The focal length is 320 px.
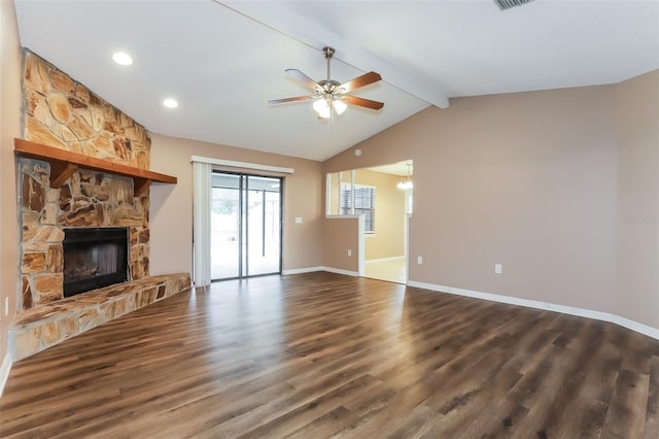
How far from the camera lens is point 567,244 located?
160 inches

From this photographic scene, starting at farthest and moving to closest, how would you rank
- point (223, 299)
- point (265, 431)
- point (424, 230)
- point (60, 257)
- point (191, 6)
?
point (424, 230) → point (223, 299) → point (60, 257) → point (191, 6) → point (265, 431)

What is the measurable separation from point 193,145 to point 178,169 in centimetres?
48

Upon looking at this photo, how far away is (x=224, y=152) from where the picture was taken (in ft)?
19.0

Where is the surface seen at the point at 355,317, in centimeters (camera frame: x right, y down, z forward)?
(31, 117, 379)

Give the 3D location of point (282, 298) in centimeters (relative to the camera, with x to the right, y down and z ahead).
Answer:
(-69, 116, 470)

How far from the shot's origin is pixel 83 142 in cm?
381

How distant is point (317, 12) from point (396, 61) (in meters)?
1.25

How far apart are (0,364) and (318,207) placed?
5653 mm

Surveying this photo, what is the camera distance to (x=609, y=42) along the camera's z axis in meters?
2.92

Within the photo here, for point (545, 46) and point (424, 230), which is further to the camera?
point (424, 230)

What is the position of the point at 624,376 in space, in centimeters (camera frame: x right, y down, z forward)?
(223, 119, 242)

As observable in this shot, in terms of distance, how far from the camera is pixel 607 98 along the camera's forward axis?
12.3 feet

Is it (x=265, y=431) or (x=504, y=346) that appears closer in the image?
(x=265, y=431)

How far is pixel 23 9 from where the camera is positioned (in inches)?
104

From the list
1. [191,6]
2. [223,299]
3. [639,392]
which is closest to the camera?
[639,392]

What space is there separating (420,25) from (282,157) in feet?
13.3

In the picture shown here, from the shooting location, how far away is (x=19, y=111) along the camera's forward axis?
2.93 meters

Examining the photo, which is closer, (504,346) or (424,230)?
(504,346)

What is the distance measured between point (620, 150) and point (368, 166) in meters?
3.80

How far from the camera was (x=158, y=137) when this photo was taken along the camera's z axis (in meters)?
5.11

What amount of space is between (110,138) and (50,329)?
97.4 inches

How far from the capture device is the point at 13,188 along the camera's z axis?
2789mm
